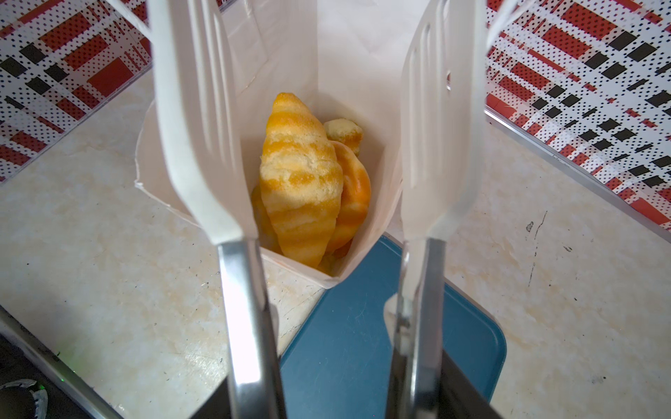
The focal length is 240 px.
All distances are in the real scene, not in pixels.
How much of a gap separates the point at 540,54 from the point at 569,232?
30.4 centimetres

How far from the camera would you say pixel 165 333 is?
323 mm

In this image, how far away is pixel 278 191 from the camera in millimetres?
172

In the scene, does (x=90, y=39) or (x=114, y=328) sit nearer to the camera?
(x=114, y=328)

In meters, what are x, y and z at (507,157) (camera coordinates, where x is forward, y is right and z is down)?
(0.467, 0.331, -0.088)

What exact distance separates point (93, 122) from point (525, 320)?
2.552ft

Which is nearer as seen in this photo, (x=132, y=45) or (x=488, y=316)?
(x=488, y=316)

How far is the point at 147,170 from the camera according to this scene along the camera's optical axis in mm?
120

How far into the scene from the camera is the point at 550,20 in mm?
372

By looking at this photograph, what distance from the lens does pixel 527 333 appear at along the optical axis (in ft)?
1.23

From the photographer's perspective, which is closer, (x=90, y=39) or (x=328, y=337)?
(x=328, y=337)

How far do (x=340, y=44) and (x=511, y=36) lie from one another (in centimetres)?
37.5

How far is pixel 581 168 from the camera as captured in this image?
500 millimetres

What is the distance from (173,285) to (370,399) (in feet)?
1.03

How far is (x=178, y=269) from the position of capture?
347 mm

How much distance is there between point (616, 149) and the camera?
17.84 inches

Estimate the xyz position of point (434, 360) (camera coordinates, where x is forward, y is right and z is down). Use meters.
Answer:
(0.061, 0.024, 0.038)

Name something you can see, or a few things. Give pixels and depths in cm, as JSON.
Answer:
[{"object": "striped croissant", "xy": [300, 177], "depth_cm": 17.1}]
